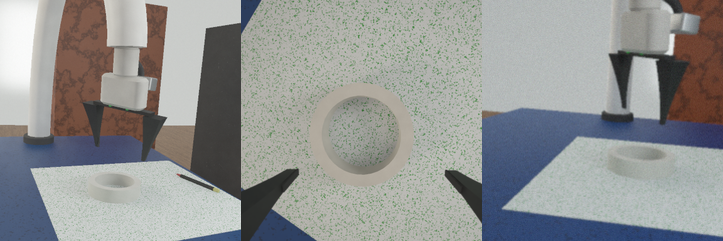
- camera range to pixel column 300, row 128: 207 millimeters
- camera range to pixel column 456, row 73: 184 millimeters
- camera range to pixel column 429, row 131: 191 millimeters
